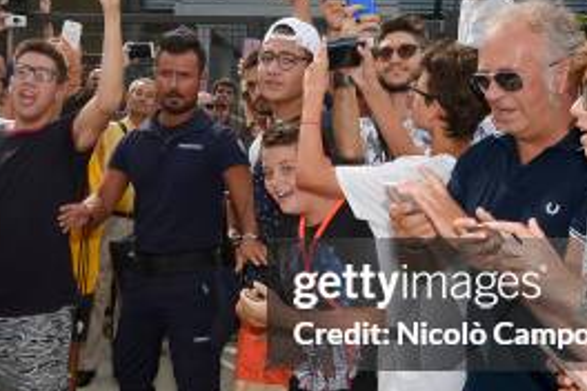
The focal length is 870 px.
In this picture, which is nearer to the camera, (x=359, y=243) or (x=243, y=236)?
(x=359, y=243)

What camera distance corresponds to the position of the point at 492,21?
278cm

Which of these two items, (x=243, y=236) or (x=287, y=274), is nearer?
(x=287, y=274)

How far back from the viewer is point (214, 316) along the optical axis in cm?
423

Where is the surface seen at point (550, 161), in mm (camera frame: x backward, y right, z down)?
(-2554, 697, -99)

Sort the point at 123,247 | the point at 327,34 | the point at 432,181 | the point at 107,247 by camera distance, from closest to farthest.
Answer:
the point at 432,181, the point at 327,34, the point at 123,247, the point at 107,247

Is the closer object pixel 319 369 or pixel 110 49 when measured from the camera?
pixel 319 369

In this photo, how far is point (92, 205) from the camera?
394 cm

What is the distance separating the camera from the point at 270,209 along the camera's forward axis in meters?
3.79

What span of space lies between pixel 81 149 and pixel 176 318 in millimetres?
948

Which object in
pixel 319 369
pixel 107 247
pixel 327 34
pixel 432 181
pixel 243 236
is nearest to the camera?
pixel 432 181

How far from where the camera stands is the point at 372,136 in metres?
4.55

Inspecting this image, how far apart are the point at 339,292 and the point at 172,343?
5.61ft

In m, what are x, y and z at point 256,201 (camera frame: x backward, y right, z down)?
(-4.05, -0.17, 0.03)

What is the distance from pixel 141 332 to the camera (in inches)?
166

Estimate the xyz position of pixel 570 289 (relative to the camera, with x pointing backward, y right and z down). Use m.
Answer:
(-1.94, 0.57, 0.19)

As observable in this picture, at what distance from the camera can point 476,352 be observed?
102 inches

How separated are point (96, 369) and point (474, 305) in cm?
441

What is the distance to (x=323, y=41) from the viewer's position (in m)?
3.21

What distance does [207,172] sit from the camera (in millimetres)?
4252

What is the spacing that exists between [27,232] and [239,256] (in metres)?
1.04

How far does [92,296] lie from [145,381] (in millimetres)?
1588

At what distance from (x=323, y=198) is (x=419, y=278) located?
19.5 inches
